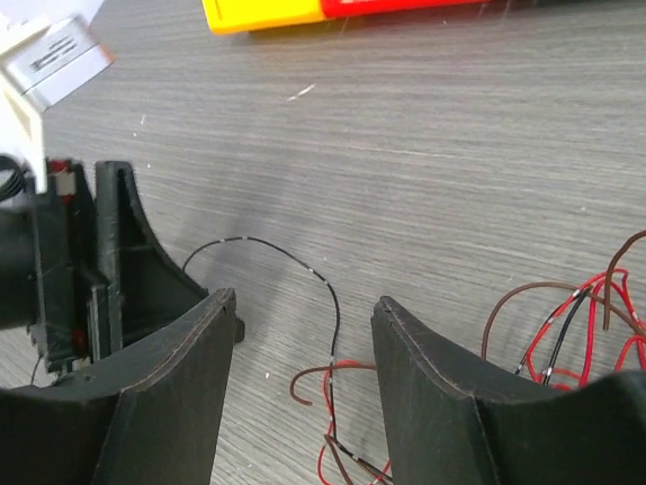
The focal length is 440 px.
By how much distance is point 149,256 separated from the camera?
201mm

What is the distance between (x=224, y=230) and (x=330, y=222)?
8.6cm

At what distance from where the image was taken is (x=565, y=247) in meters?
0.215

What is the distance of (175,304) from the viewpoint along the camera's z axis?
0.720 ft

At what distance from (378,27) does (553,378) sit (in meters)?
0.269

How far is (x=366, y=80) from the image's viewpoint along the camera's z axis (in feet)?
1.042

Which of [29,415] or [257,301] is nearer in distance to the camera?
[29,415]

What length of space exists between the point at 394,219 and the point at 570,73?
0.126m

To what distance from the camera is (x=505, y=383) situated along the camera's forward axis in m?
0.076

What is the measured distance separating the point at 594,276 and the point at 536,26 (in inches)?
6.43

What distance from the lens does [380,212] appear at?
26.8 cm

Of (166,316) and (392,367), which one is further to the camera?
(166,316)

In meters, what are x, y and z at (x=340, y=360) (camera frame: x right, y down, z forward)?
(0.009, 0.065, 0.241)

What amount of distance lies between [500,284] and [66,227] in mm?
203

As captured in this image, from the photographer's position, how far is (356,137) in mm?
301

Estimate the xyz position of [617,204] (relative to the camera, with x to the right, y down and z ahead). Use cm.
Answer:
(14.0, -1.8, 21.2)

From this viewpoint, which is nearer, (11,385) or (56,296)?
(56,296)

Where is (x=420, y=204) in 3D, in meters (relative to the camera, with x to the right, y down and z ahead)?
(0.056, -0.022, 0.259)

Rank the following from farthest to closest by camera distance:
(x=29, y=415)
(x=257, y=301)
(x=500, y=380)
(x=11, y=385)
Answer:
(x=11, y=385)
(x=257, y=301)
(x=500, y=380)
(x=29, y=415)

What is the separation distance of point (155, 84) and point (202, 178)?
0.160m

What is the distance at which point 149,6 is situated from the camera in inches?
20.80

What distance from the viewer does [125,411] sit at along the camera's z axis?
2.41 inches

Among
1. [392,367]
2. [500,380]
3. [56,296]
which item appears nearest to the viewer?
[500,380]
